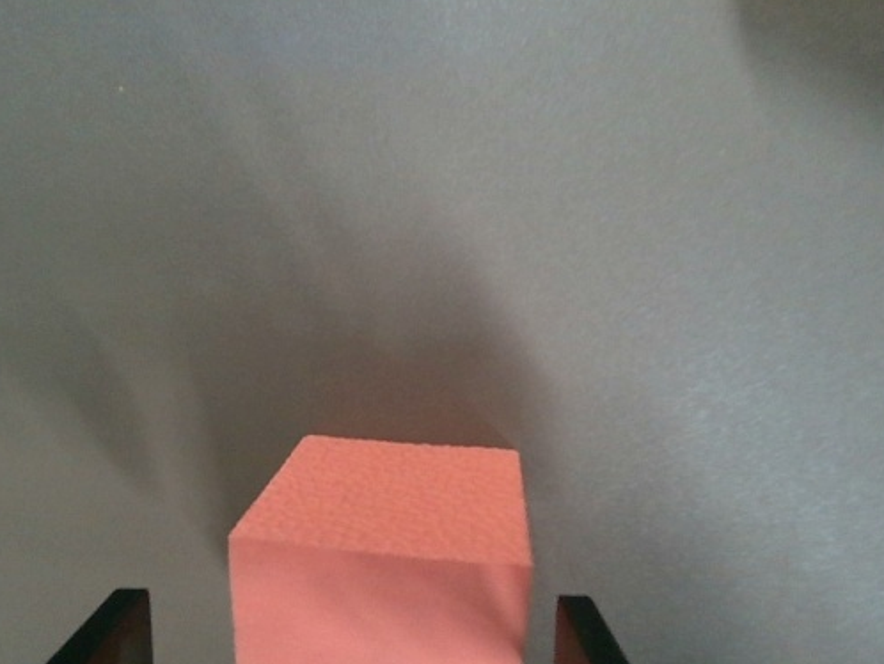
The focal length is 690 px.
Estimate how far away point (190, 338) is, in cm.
19.0
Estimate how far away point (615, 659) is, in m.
0.122
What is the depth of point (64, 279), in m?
0.191
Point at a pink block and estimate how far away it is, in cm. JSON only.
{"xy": [382, 554], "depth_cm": 13.4}
